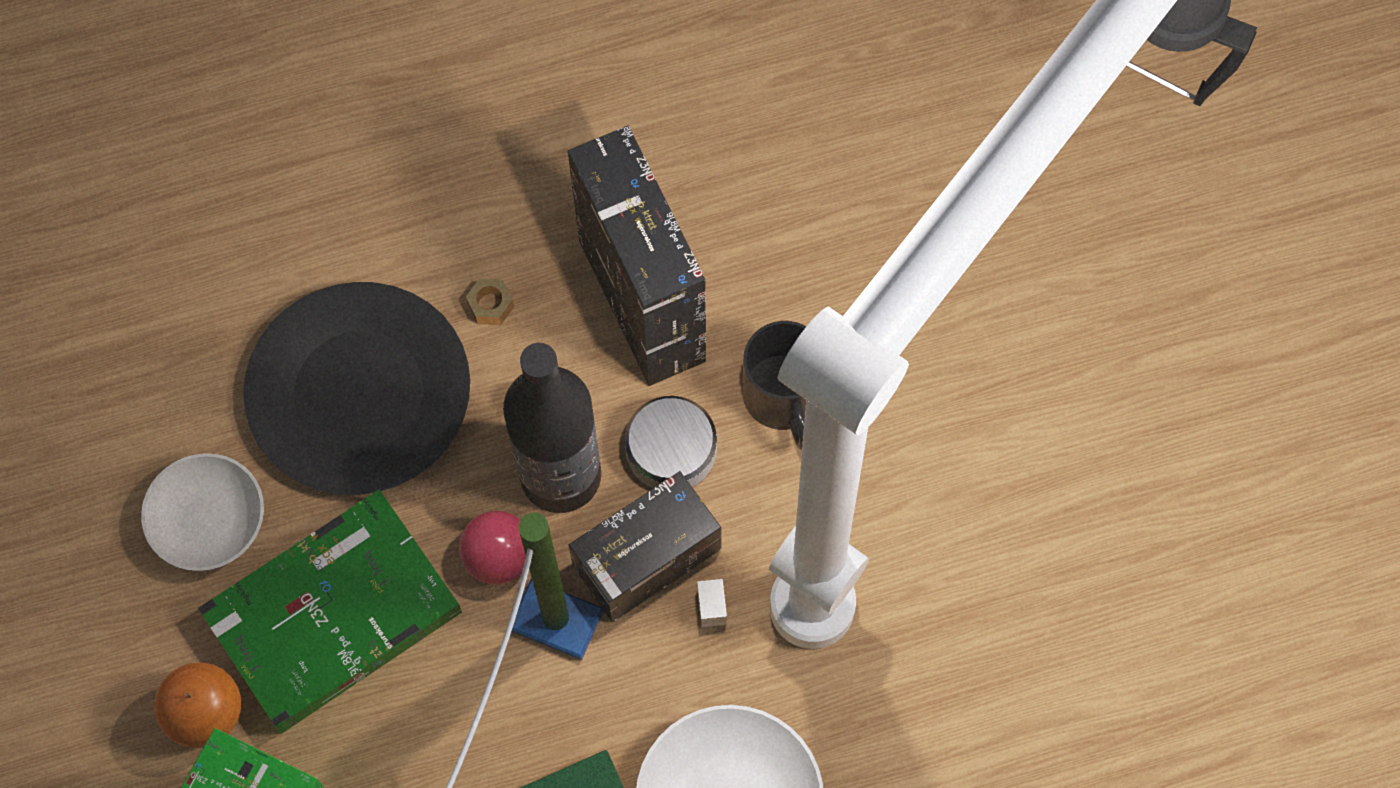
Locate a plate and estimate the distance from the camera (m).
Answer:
[356,388], 2.227 m

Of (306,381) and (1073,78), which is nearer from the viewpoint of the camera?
(1073,78)

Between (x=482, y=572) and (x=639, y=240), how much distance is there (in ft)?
1.08

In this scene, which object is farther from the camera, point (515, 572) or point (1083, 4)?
point (1083, 4)

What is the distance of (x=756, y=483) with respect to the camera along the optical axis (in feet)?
7.21

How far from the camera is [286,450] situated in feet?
7.21

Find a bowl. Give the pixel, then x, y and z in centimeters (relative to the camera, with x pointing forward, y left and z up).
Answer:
(202, 512), at (218.7, 45.8, -10.9)

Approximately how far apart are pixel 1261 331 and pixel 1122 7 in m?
0.68

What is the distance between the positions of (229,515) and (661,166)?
0.53 m

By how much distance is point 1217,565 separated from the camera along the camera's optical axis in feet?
7.12

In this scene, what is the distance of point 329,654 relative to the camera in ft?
6.94

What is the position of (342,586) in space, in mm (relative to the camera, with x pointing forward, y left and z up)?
(2135, 322, -173)

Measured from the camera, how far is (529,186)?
2.30 metres

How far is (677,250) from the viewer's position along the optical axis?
80.94 inches

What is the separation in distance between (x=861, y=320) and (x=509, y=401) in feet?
1.78

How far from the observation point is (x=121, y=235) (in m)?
2.29

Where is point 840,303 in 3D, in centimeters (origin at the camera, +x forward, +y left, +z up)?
(225.9, -13.4, 8.6)

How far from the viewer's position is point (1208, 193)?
2296mm
